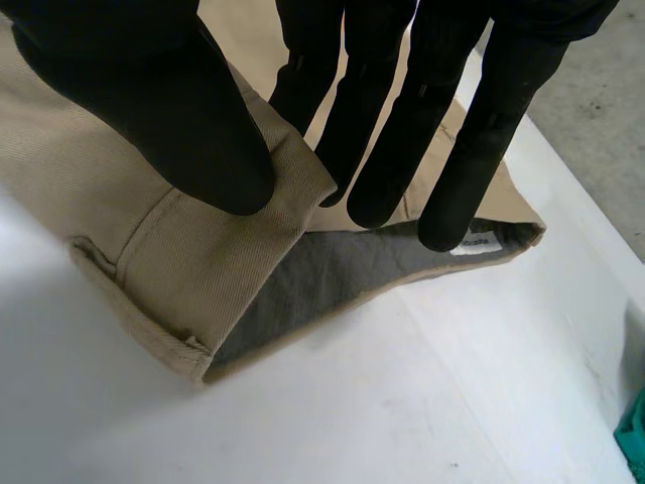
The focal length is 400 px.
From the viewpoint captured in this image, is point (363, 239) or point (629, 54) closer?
point (363, 239)

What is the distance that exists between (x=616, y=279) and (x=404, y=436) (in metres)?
0.42

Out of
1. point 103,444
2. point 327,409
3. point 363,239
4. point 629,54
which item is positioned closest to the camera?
point 103,444

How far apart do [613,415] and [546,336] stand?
0.245 ft

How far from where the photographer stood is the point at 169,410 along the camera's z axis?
0.13m

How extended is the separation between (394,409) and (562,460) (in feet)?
0.43

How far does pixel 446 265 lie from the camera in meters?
0.26

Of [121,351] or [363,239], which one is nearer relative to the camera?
[121,351]

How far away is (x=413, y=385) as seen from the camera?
0.20 m

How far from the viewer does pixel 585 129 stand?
594mm

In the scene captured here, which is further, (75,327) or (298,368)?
(298,368)

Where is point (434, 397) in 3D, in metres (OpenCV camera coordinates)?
(0.059, 0.081, 0.201)

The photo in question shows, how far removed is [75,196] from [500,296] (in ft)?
0.88

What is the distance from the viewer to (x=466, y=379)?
221 millimetres

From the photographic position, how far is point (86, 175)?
132 mm

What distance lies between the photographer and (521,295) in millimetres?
305

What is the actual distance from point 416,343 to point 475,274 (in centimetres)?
9.5

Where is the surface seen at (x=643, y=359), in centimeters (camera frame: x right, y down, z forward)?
(31.4, 11.7, 38.1)

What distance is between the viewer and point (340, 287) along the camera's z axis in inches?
7.85

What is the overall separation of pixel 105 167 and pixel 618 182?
2.254 ft

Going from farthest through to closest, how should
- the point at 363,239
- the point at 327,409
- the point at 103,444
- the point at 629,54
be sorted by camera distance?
the point at 629,54 → the point at 363,239 → the point at 327,409 → the point at 103,444

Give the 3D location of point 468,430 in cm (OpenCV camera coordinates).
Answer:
(7.7, 9.8, 20.3)

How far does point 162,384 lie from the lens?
0.446 feet
